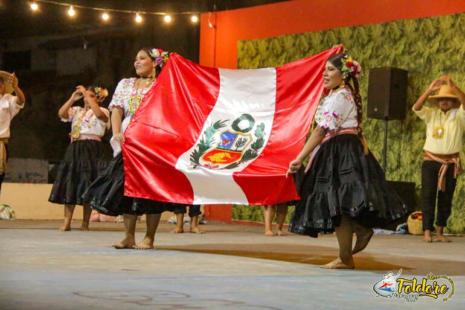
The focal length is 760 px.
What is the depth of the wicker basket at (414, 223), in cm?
931.2
